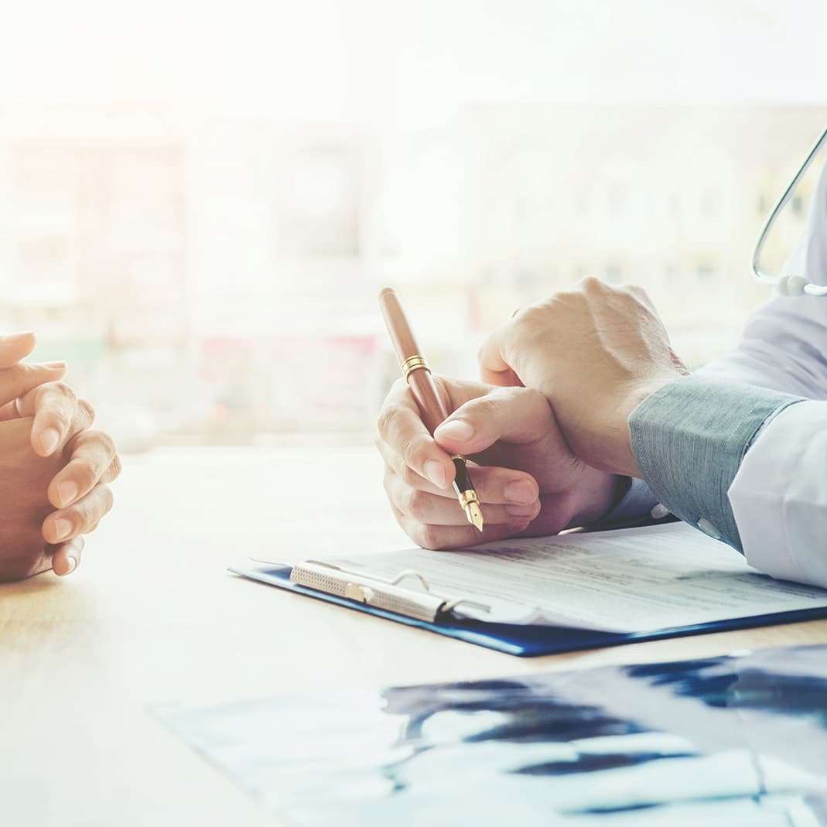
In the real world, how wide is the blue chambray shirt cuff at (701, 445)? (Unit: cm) 7.4 centimetres
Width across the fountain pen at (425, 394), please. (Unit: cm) 1.5 centimetres
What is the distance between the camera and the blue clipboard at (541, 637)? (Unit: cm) 61.4 centimetres
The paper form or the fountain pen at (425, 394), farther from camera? The fountain pen
